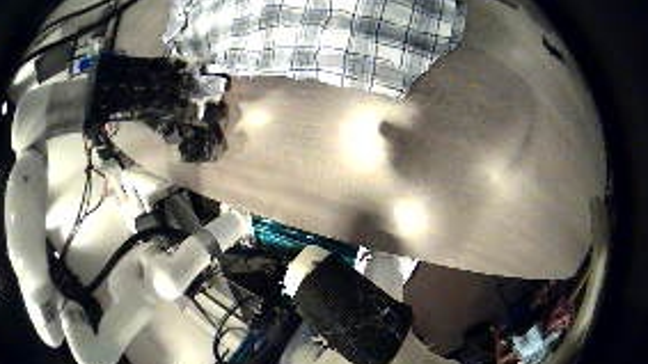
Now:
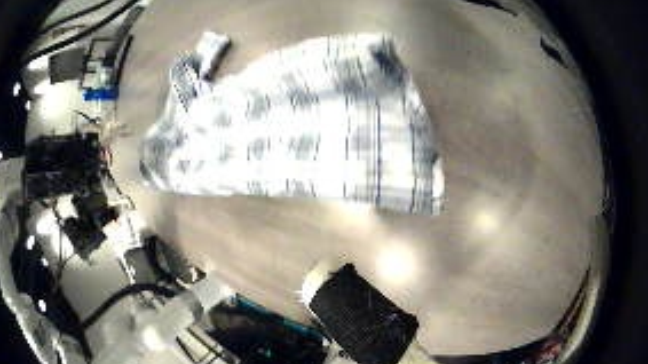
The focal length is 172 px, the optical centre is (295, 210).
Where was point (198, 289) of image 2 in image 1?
[213, 226]
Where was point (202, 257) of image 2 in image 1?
[218, 183]
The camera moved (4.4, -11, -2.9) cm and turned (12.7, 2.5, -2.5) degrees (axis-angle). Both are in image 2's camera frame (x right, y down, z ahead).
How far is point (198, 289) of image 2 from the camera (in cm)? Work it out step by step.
Same point in image 1: (213, 226)
Lens distortion: too large to triangulate
Depth ~ 46.3 cm
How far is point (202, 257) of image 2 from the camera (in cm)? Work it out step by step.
Same point in image 1: (218, 183)
Lens distortion: too large to triangulate
Depth ~ 40.8 cm
